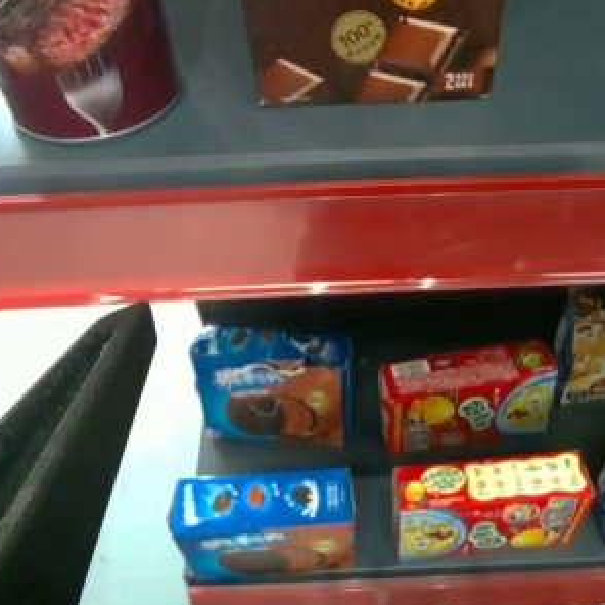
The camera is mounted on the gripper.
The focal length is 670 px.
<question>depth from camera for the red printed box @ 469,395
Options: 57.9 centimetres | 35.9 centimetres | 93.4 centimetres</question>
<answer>57.9 centimetres</answer>
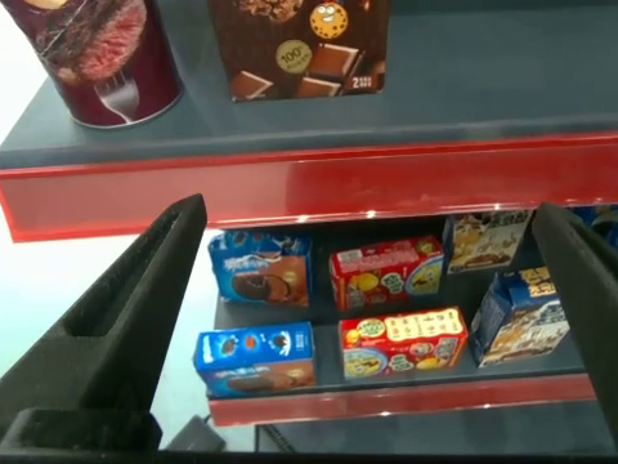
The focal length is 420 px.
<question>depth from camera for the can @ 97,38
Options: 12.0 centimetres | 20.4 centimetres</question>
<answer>20.4 centimetres</answer>
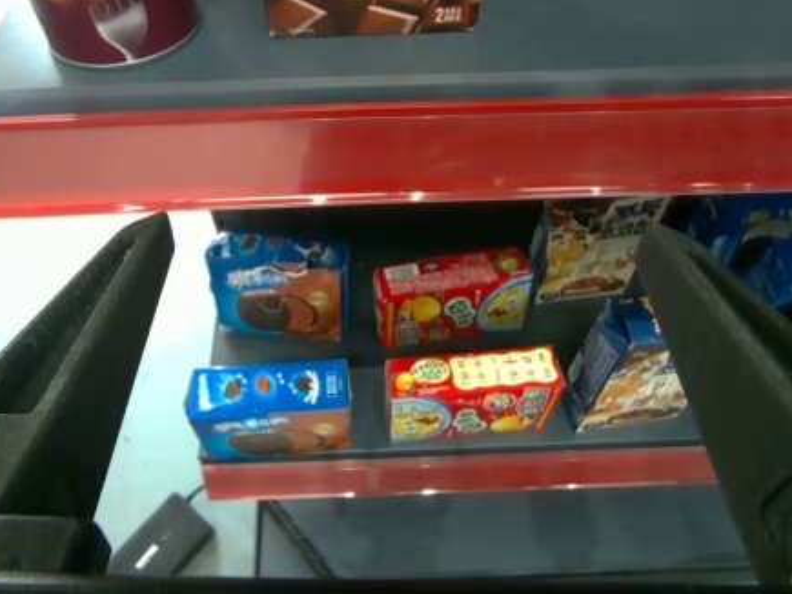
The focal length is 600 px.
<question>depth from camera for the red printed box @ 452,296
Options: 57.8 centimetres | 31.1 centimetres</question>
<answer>57.8 centimetres</answer>
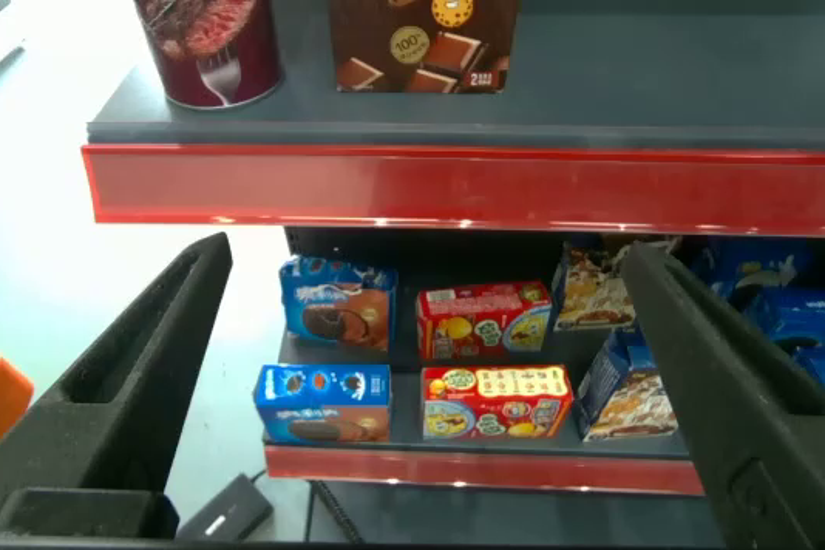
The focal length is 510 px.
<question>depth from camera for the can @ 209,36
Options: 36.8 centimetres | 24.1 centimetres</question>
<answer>24.1 centimetres</answer>
